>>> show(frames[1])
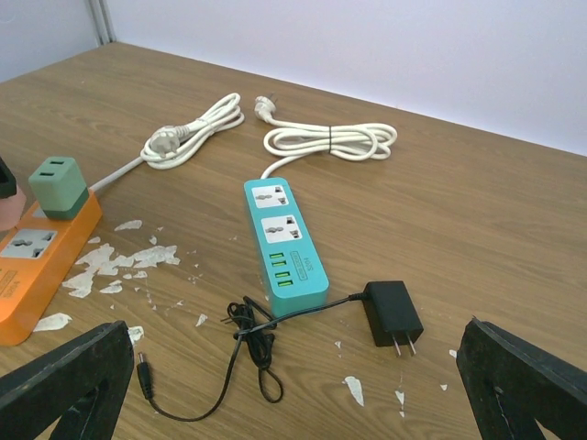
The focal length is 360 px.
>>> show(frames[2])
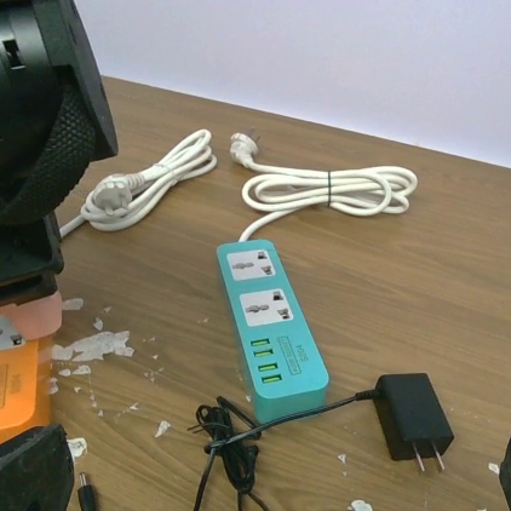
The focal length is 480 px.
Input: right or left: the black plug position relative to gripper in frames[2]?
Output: right
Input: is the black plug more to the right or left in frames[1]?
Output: right
